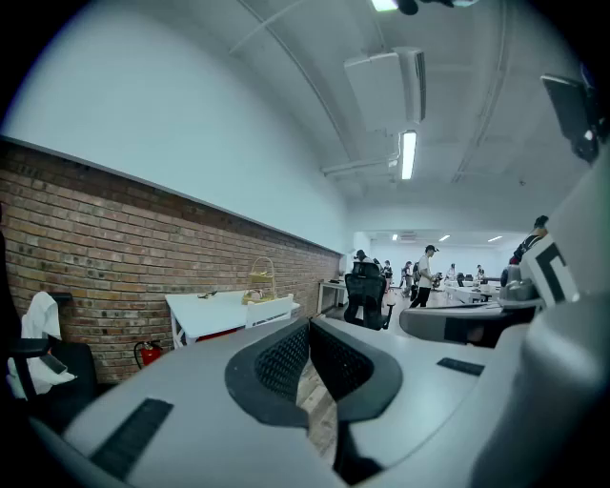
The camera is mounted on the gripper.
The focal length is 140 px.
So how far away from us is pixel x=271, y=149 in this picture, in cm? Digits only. 137.0
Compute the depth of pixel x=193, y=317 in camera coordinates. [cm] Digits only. 56.4
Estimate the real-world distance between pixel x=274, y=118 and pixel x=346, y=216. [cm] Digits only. 287.2
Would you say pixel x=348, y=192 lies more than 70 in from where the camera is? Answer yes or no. Yes
